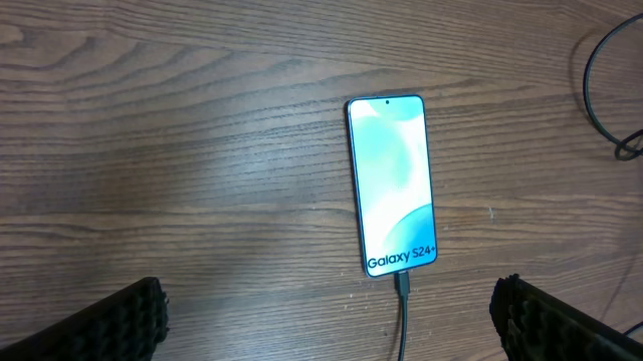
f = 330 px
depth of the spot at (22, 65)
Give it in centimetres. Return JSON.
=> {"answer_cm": 21.0}
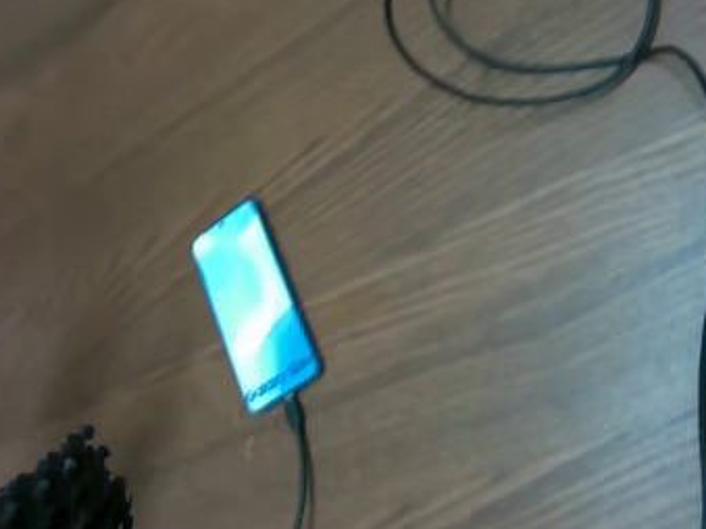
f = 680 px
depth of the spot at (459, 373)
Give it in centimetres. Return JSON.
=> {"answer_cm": 45.8}
